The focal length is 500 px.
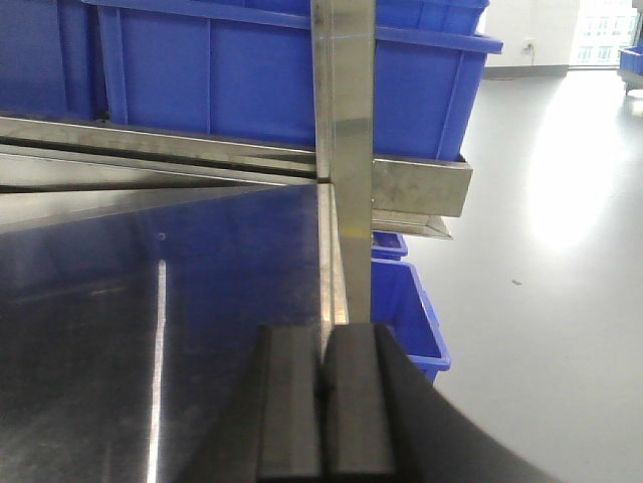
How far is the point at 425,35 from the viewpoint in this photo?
0.53 m

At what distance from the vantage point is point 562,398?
4.968ft

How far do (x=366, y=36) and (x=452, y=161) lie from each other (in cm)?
24.3

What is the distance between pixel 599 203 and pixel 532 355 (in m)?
1.58

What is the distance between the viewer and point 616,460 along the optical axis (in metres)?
1.31

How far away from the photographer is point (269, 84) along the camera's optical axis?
550mm

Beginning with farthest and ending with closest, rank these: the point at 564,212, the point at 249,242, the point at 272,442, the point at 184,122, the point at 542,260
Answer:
1. the point at 564,212
2. the point at 542,260
3. the point at 184,122
4. the point at 249,242
5. the point at 272,442

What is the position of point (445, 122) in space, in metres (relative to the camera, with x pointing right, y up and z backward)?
(0.153, 0.128, -0.618)

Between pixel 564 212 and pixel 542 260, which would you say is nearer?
pixel 542 260

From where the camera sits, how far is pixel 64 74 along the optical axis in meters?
0.60

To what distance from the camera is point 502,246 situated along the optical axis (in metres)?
2.44

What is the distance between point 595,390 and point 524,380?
0.667 ft

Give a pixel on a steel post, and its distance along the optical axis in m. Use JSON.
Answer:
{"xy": [348, 131], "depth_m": 0.500}

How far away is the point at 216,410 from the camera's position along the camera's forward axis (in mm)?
269

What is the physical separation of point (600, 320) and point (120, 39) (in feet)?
6.31

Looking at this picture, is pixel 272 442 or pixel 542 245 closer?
pixel 272 442

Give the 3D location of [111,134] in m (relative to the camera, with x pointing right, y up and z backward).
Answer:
(-0.239, 0.104, -0.571)

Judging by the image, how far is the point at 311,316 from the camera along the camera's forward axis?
341 millimetres
